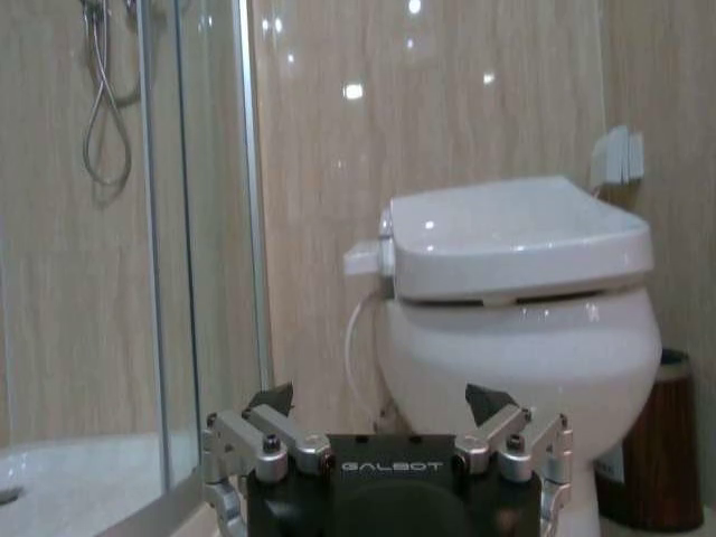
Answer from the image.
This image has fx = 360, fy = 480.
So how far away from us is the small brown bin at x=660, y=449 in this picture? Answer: Approx. 76.4 cm
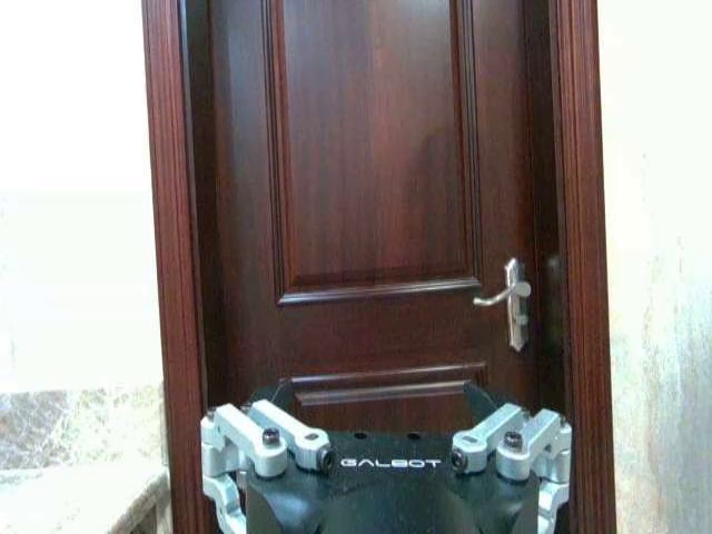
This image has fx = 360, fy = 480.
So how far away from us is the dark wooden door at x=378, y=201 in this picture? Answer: Approx. 83.4 cm
